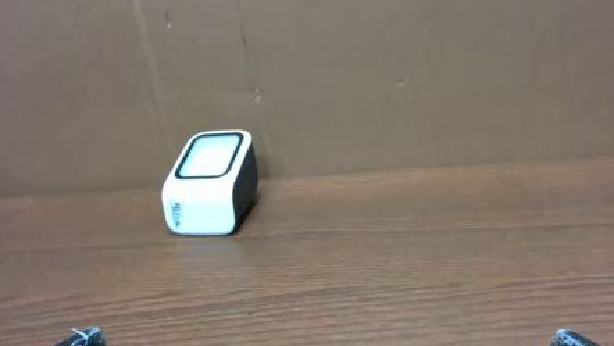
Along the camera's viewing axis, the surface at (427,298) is 14.8 inches out.
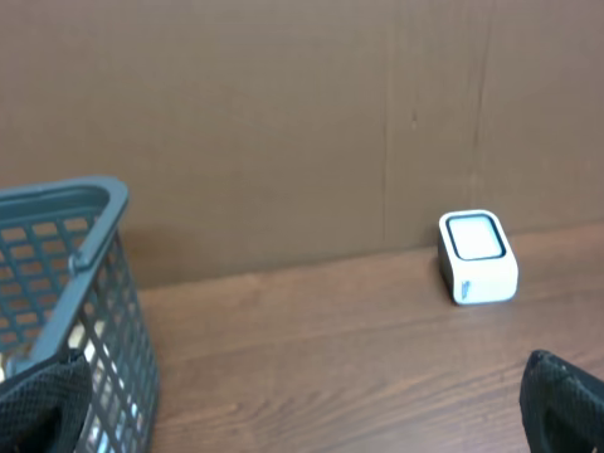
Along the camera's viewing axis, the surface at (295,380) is 20.7 inches out.
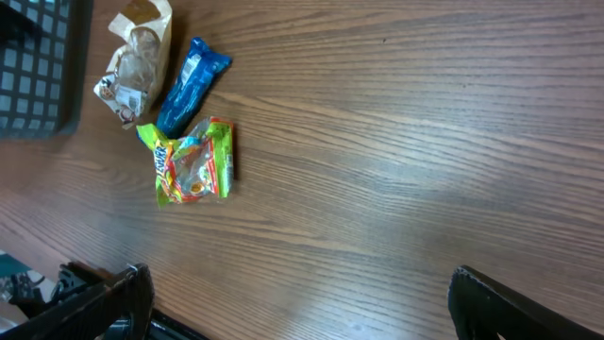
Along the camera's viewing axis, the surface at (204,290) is 18.3 inches out.
